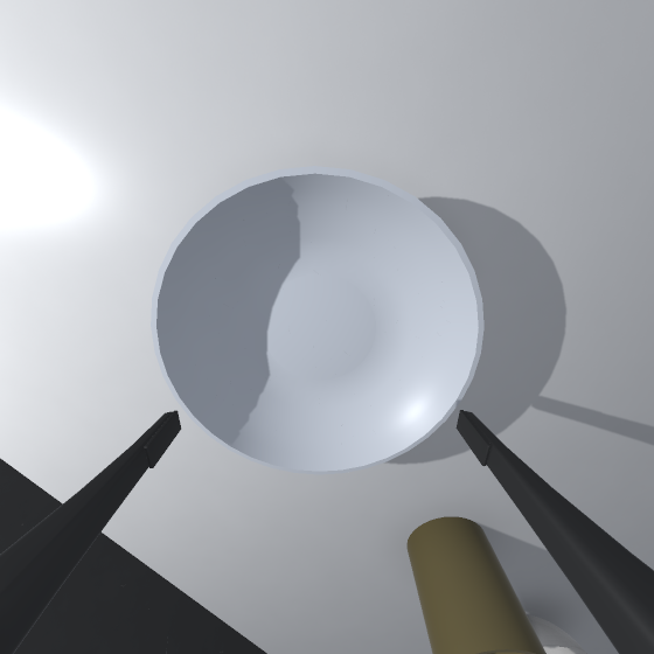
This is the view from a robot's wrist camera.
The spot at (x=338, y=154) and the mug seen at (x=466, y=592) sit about 32 centimetres from each other.
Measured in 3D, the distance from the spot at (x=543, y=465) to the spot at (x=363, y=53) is 32 centimetres.
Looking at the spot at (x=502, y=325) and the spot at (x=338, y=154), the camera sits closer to the spot at (x=338, y=154).
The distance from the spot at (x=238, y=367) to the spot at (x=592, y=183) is 24 centimetres.
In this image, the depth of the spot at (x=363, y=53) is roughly 13 centimetres.
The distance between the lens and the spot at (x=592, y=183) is 15 centimetres.
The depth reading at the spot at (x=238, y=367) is 19 centimetres.
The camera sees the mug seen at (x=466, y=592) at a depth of 20 centimetres.
